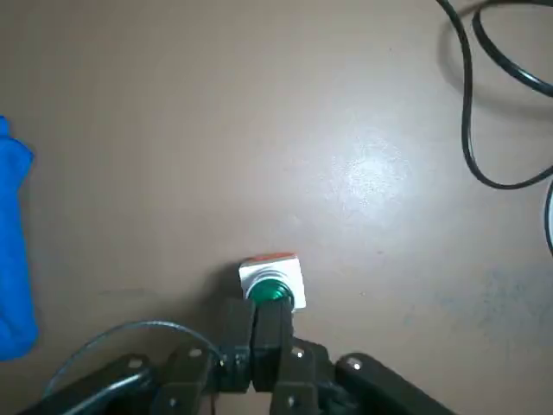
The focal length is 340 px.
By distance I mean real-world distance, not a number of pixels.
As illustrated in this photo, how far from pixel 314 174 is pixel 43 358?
0.812 ft

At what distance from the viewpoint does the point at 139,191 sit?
0.804 ft

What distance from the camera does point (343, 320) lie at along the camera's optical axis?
24.8 centimetres

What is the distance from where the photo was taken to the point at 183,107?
0.24m

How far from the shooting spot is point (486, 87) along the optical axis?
0.783ft

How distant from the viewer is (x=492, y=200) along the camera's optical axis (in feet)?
0.80

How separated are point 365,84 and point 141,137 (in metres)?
0.17

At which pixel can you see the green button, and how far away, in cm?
(273, 287), 18.1 cm

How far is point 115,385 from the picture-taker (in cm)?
8.5

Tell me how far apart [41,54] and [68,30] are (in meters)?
0.03

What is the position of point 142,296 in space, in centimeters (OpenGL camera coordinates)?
(-10.3, -6.4, -24.9)

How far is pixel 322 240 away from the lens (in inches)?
9.66

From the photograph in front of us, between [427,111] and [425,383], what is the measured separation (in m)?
0.20

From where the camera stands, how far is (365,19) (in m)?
0.24

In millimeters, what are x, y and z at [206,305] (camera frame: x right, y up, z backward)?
(-54, -70, -249)
